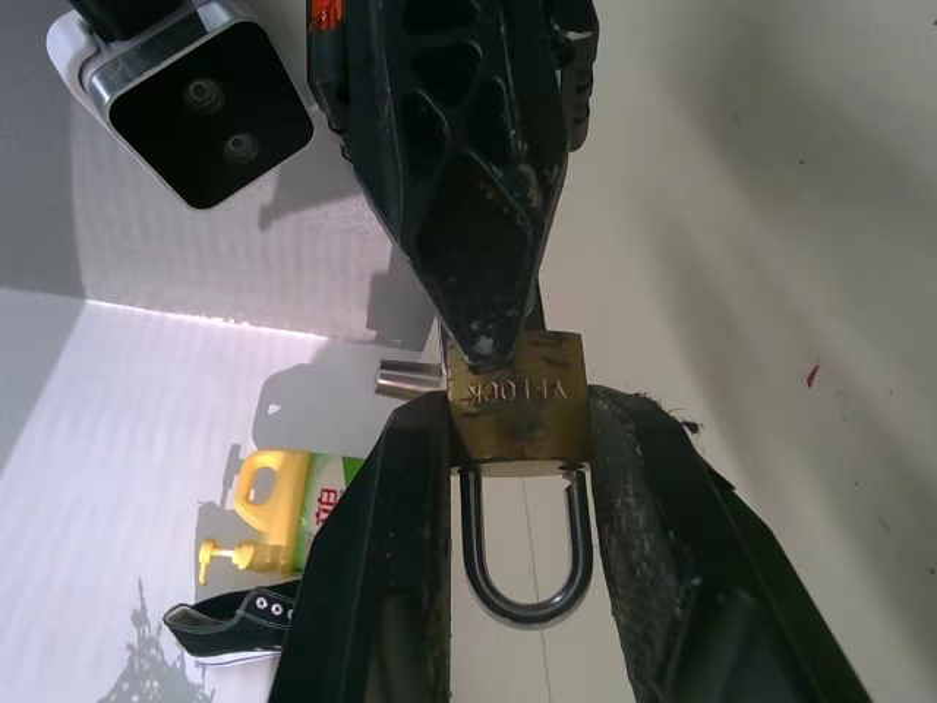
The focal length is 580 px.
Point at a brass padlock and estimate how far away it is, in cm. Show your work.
Pixel: (524, 410)
Edges: (450, 401), (586, 396)
Size in pixels = √((586 - 450)² + (401 - 396)²) = 136 px
Actual size ≈ 2.2 cm
Distance = focal length · actual size / size in pixels = 580 · 2.2 / 136 = 9.4 cm
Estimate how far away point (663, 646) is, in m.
0.064
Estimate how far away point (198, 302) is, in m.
0.771
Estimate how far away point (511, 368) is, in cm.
9.1
